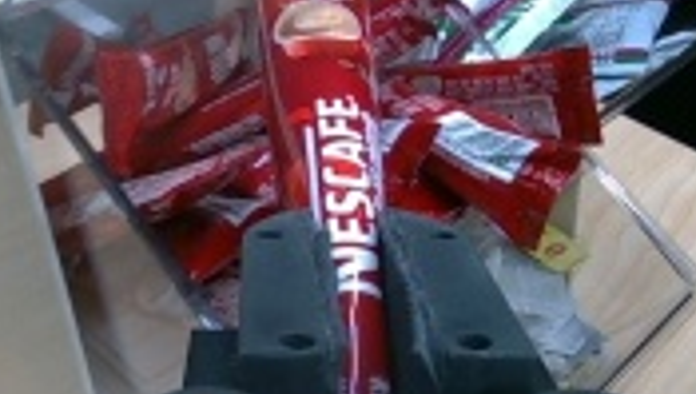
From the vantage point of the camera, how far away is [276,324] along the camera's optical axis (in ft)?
0.26

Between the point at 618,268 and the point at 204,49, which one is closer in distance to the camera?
the point at 204,49

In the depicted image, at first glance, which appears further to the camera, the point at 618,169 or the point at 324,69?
the point at 618,169

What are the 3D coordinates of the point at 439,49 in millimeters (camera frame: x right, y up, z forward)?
(26, 43, 262)

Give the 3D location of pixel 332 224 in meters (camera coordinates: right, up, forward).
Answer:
(-0.002, -0.003, 0.103)

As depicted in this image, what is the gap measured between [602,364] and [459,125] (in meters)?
0.19

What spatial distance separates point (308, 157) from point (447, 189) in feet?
0.34

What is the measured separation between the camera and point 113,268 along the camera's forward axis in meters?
0.20

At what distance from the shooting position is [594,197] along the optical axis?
410mm

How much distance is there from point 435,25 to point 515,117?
3.7cm

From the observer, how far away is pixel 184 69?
223mm

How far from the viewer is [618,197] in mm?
407

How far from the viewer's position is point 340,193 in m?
0.11

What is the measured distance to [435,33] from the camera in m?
0.26

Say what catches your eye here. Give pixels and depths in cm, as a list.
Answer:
- red nescafe stick sachet [336, 157]: 11.0 cm

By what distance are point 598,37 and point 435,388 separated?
25.2cm

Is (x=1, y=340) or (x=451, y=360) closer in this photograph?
(x=451, y=360)

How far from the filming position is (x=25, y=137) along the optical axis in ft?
0.62
